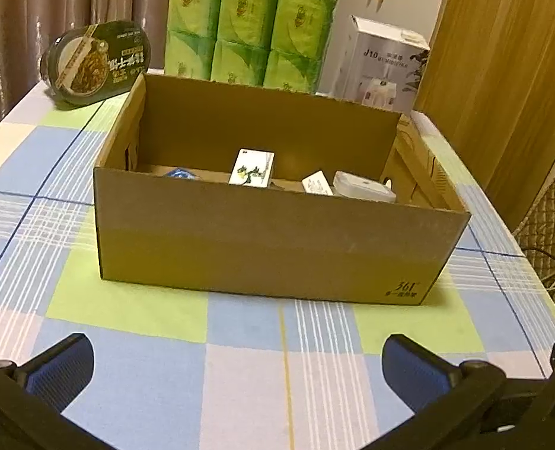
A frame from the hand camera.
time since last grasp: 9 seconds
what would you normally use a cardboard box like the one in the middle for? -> it's normally used for storing or carrying things.
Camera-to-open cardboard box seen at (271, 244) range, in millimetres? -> 376
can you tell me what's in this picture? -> an open cardboard box with a few small items inside sits on a checked cloth in front of a gripper, with green packs and other packages behind it.
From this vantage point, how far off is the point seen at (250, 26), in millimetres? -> 613
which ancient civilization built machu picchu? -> machu picchu was built by the inca.
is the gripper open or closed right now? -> it's open
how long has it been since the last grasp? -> 9 seconds
